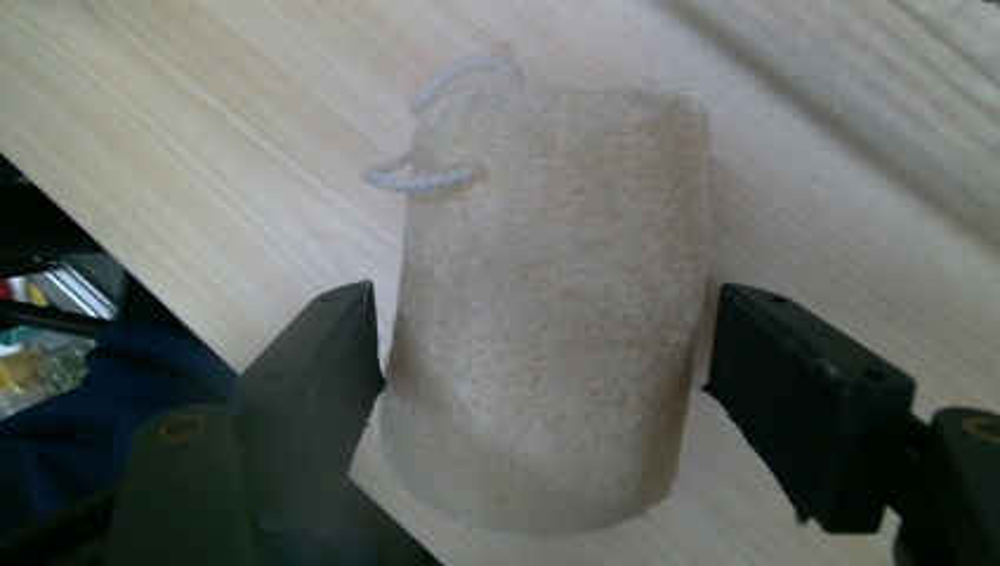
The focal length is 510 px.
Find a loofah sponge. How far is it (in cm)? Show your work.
Position in the image: (548, 319)
Edges: (536, 88), (536, 534)
Size in the image = 534 - 88 = 446 px
Physical size ≈ 6.1 cm
Distance = focal length · physical size / size in the image = 510 · 6.1 / 446 = 7.0 cm
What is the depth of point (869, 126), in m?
0.113
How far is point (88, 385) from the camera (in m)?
0.305
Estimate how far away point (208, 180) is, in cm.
18.1
